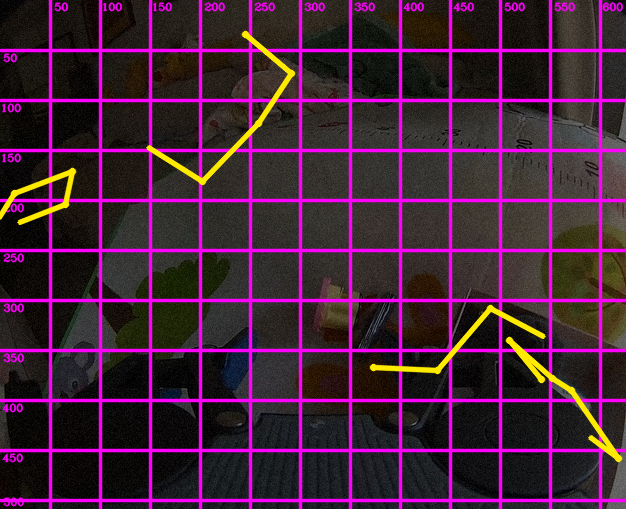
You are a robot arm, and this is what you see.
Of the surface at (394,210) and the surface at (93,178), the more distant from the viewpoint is the surface at (93,178).
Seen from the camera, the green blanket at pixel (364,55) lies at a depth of 0.634m.
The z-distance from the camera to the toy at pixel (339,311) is 0.277m.
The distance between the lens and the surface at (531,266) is 0.250m.
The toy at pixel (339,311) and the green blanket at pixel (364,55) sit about 0.715m from each other.
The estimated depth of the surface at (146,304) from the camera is 0.356m.
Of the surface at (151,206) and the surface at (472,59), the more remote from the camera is the surface at (472,59).
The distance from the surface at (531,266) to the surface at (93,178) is 1.688m.
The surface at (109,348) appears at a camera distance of 0.308m.
